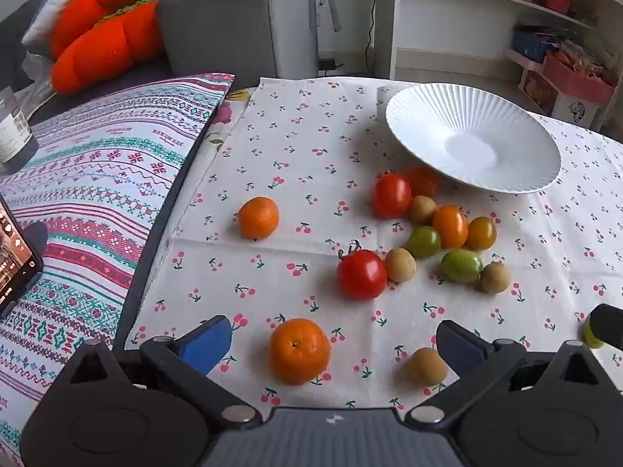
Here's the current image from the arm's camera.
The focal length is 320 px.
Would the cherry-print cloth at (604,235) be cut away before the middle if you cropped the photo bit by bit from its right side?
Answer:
yes
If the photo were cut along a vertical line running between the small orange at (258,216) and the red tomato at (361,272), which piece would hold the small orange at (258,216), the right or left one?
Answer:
left
